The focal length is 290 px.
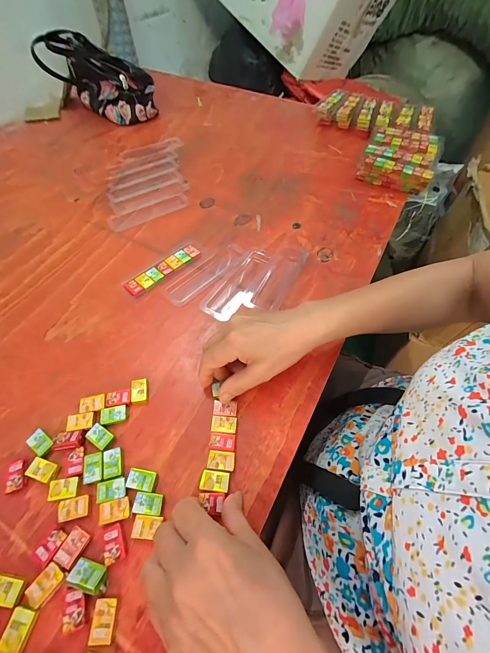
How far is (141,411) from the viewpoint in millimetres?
308

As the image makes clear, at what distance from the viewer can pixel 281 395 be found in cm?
32.3

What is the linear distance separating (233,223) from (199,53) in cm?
95.8

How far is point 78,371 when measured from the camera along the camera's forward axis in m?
0.34

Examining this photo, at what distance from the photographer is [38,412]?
1.005 feet

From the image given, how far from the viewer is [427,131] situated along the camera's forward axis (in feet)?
1.89

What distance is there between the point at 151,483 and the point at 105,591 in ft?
0.27

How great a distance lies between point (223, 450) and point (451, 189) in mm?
1254

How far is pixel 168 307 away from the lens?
0.38 metres

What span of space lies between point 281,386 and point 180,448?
0.13 m

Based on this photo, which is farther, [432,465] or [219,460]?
[219,460]

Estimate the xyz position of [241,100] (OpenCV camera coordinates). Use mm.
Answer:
(-8, -589, 744)

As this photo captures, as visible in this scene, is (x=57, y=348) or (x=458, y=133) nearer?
(x=57, y=348)

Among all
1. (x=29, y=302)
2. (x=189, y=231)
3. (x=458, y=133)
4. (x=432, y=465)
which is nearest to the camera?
(x=432, y=465)

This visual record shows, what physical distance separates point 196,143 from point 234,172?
0.14 meters

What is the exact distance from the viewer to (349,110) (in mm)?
639

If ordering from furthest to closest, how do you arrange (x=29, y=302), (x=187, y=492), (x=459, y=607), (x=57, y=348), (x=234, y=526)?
1. (x=29, y=302)
2. (x=57, y=348)
3. (x=187, y=492)
4. (x=234, y=526)
5. (x=459, y=607)

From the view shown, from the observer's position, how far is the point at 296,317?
0.922 feet

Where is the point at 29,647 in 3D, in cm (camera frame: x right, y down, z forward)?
(-16.0, 23.8, 21.1)

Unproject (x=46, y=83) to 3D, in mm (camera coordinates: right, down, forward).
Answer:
(-481, -588, 690)

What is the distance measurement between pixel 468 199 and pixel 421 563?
78.3 cm

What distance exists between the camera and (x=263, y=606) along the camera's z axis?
168 mm

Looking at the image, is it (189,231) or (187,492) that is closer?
(187,492)
